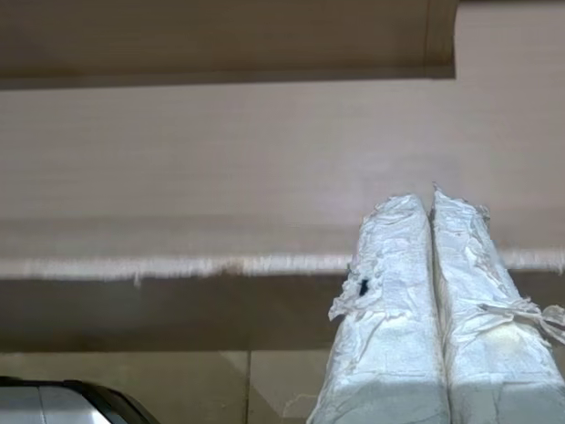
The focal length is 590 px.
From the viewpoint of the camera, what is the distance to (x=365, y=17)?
14.78 inches

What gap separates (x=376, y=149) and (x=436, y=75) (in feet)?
0.238

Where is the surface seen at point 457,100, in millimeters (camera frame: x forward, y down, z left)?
(408, -79, -124)

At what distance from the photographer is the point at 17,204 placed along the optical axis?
44.4 centimetres

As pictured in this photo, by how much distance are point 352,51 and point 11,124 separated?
0.252 meters

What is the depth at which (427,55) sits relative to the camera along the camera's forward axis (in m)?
0.407

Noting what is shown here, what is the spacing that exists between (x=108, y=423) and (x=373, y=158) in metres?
0.247

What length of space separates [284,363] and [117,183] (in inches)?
11.15

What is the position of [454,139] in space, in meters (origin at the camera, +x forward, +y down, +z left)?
(0.399, -0.051, -0.120)

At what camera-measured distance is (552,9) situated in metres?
0.417

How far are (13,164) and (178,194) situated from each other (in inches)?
4.85

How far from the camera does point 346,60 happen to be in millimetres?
420

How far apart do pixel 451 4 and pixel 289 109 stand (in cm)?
13.4

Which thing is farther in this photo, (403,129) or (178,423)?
(178,423)

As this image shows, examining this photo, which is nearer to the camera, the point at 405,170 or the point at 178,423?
the point at 405,170

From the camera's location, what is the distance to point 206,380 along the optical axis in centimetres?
62.9

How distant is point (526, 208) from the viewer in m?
0.374

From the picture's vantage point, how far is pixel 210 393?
2.047 feet

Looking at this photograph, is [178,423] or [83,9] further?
[178,423]

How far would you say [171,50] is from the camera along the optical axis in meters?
0.424

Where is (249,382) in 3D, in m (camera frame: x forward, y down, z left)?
(0.620, 0.180, 0.034)
